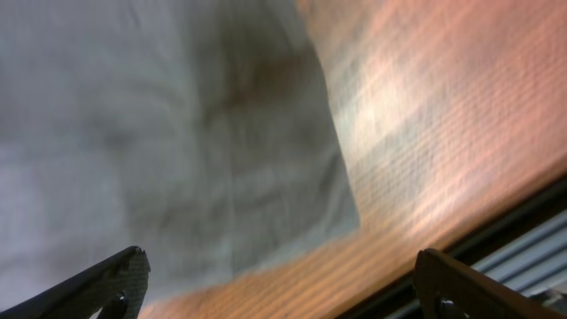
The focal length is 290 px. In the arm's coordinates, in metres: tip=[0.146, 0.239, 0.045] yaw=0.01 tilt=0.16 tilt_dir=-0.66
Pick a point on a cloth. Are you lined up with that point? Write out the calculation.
Cloth: at (170, 150)
Going straight down, the gripper lands at: (267, 171)
Gap right in the image ≈ -0.044 m
Gap up in the image ≈ 0.014 m
Image right, in the arm's axes = (cos(yaw), sin(yaw)) = (cos(0.01), sin(0.01)) = (1.000, 0.010)
Image up, in the arm's axes = (-sin(yaw), cos(yaw)) = (-0.010, 1.000)
Move = gap right * image right + gap up * image up = -0.044 * (1.000, 0.010) + 0.014 * (-0.010, 1.000) = (-0.044, 0.014) m
Target = tip + move = (0.146, 0.239) + (-0.044, 0.014) = (0.102, 0.253) m
Length of the move = sqrt((-0.044)^2 + 0.014^2) = 0.046 m
Lined up (within 0.02 m)? 0.046 >= 0.02, so no
